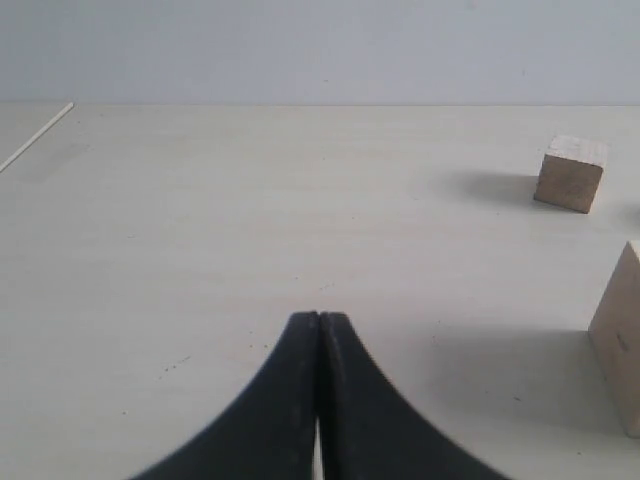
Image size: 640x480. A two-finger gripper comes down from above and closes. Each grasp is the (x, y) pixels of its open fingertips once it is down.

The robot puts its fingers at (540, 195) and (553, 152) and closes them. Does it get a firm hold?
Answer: Yes

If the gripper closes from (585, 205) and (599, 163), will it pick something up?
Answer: Yes

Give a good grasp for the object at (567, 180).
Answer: [[530, 168], [610, 187]]

